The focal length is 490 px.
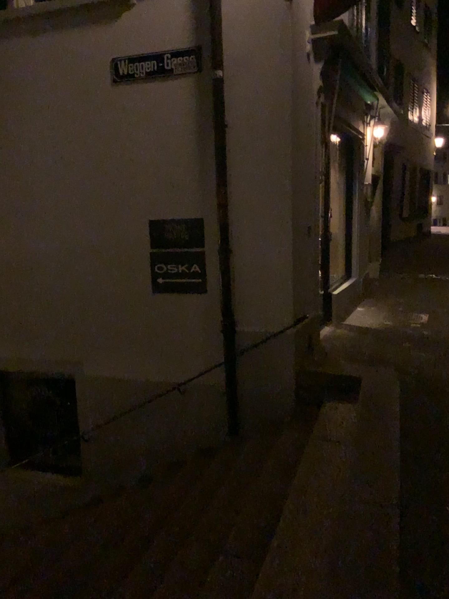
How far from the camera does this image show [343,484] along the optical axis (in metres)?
2.62

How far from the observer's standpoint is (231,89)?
4.22 metres

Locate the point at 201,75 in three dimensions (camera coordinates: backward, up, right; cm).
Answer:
(-428, 188, -19)

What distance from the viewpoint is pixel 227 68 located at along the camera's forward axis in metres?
4.20

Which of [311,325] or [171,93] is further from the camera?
[311,325]

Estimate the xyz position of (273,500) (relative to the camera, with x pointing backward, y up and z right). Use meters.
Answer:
(-3.03, -1.27, 0.31)

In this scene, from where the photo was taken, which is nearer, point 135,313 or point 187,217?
point 187,217

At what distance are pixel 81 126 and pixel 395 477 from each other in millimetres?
3998

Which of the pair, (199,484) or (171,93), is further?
(171,93)

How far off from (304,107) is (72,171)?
2287mm

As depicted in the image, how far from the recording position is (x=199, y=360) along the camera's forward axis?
479cm

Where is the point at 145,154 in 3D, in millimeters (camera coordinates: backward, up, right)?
(-4562, 1276, -724)

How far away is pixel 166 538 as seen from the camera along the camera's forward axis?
11.0 feet

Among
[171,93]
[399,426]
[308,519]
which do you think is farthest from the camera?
[171,93]

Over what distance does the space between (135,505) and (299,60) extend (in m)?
4.15

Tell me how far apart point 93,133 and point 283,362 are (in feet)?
9.18

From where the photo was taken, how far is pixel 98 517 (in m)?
4.47

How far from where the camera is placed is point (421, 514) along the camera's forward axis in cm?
233

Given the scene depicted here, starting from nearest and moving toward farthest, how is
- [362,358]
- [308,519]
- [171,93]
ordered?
[308,519] → [171,93] → [362,358]

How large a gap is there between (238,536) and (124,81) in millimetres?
3841

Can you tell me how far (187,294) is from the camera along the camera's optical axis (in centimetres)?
469

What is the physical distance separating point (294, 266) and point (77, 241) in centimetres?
218

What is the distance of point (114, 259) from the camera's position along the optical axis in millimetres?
4863
